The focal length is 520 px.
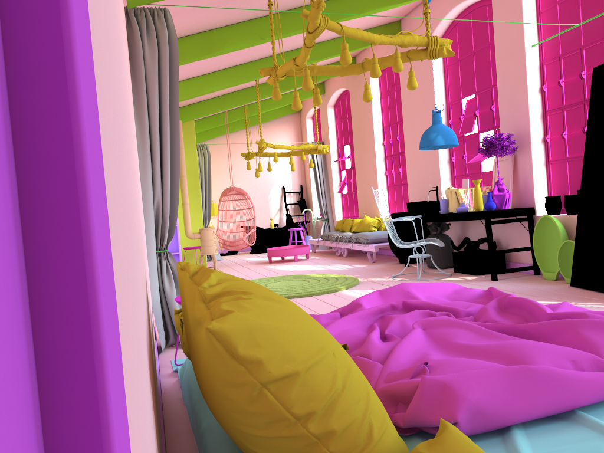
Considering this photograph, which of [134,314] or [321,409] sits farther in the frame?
[321,409]

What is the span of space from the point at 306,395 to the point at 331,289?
16.1 ft

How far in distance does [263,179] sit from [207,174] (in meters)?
2.53

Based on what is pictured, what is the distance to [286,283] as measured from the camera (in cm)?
693

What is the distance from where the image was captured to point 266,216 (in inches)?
581

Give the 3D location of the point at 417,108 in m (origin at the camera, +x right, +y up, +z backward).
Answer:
(1.92, 2.06, -8.71)

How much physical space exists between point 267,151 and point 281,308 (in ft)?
44.5

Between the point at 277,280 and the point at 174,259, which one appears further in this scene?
the point at 277,280

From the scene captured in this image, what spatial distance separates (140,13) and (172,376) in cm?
294

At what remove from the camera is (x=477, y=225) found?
7406 mm

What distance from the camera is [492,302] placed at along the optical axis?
2.60 metres

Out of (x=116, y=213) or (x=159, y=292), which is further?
(x=159, y=292)

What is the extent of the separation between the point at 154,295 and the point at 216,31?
11.5 feet

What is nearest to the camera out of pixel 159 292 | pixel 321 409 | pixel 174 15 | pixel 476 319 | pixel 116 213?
pixel 116 213

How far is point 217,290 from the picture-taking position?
1.60 metres

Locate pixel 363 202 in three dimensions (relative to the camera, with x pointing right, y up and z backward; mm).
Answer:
(1321, 641, -11209)

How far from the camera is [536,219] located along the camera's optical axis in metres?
6.28

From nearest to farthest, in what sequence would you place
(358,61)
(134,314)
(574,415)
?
(134,314) → (574,415) → (358,61)

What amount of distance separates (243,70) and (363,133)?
350 centimetres

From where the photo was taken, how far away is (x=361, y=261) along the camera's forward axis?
9.56 m

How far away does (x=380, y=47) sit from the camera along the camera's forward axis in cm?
979

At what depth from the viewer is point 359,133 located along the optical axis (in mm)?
11090

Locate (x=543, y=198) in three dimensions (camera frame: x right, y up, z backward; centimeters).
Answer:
(291, 41, -631)
